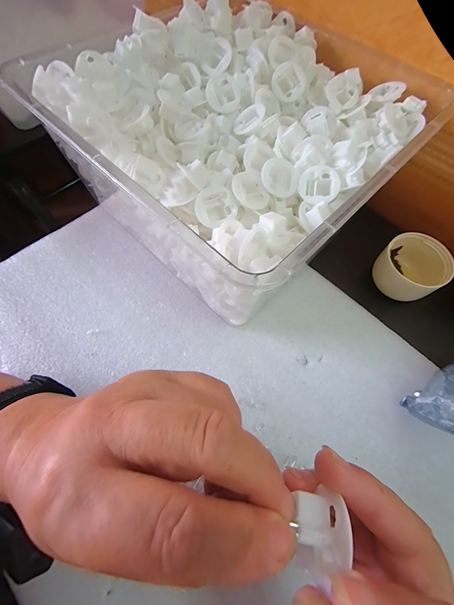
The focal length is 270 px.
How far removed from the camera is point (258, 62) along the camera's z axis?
0.849 feet

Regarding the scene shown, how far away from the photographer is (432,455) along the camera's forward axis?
0.802ft

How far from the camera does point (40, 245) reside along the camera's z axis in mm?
322

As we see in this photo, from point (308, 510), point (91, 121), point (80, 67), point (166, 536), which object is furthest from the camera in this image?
point (80, 67)

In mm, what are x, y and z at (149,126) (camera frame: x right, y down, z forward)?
(-70, -159, 240)

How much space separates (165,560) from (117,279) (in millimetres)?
277

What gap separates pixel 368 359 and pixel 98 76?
0.38 metres

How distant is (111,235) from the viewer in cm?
33.0

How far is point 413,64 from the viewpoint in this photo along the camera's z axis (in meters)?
0.25

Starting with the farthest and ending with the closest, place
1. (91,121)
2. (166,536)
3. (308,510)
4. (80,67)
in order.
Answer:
(80,67) → (91,121) → (308,510) → (166,536)

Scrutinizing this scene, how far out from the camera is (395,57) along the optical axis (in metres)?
0.26

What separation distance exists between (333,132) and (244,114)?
0.09m

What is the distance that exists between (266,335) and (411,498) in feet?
0.60

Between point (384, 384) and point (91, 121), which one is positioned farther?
point (384, 384)

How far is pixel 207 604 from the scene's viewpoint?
0.20 meters

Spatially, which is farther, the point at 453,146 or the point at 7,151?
the point at 7,151

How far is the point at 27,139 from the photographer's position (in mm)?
410

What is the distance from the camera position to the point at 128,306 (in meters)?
0.30

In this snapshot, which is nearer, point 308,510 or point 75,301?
point 308,510

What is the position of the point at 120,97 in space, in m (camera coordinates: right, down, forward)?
(-0.101, -0.194, 0.253)

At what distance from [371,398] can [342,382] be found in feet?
0.10

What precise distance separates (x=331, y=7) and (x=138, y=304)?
1.215 feet

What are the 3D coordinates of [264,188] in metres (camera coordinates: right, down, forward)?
(0.031, -0.095, 0.222)
